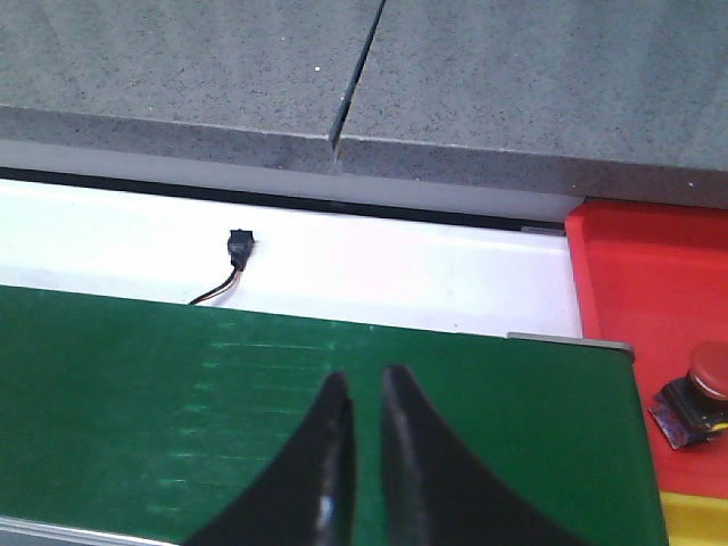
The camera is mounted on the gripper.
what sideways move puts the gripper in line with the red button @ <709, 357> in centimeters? It comes to 20.8 centimeters right.
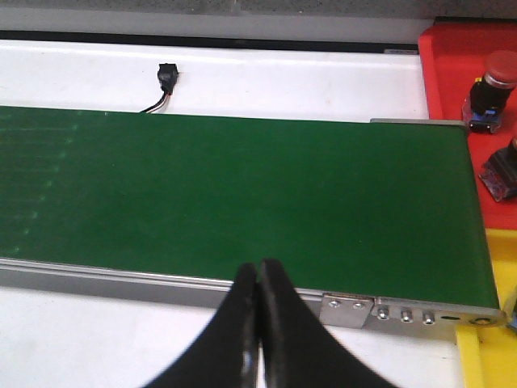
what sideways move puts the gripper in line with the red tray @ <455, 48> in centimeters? It comes to 22.1 centimeters right.
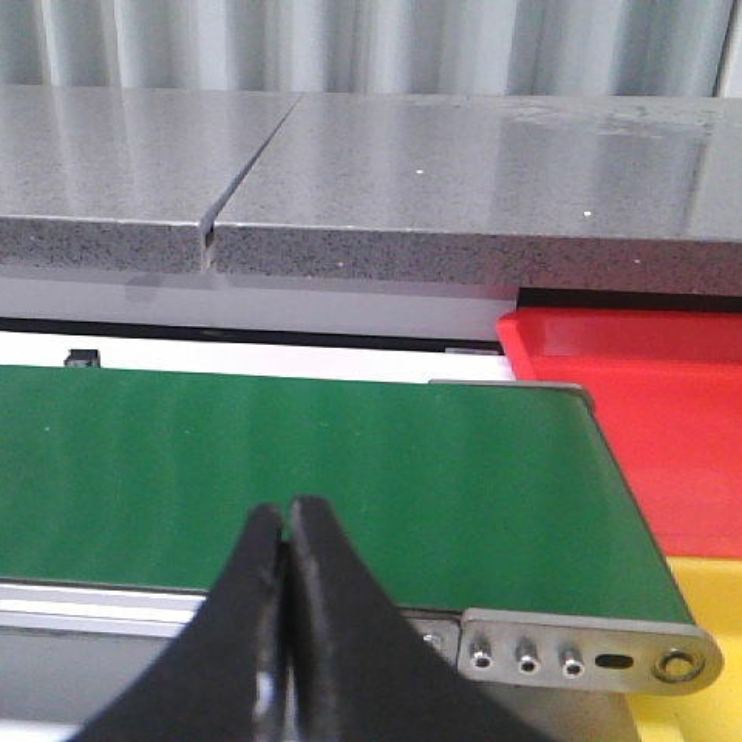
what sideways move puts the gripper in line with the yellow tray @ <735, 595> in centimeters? It comes to 18.7 centimeters right.
